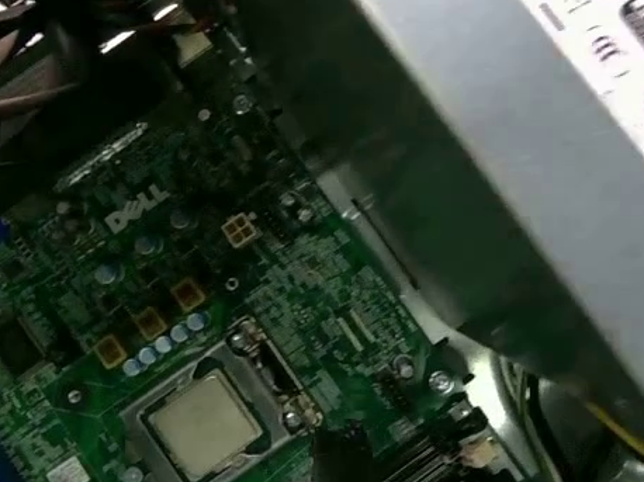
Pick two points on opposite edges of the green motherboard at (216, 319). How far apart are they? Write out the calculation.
True size ≈ 16.0 cm
Edges: (15, 464), (348, 225)
Size in the image = sqrt((348 - 15)^2 + (464 - 225)^2) = 410 px
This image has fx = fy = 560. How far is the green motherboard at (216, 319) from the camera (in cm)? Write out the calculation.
Distance from the camera = focal length * true size / size in the image = 560 * 16.0 / 410 = 21.9 cm
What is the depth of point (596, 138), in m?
0.075
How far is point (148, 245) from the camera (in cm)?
21.1
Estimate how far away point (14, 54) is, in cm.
12.2
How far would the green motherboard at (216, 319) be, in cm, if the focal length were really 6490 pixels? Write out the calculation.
Distance from the camera = focal length * true size / size in the image = 6490 * 16.0 / 410 = 253.3 cm
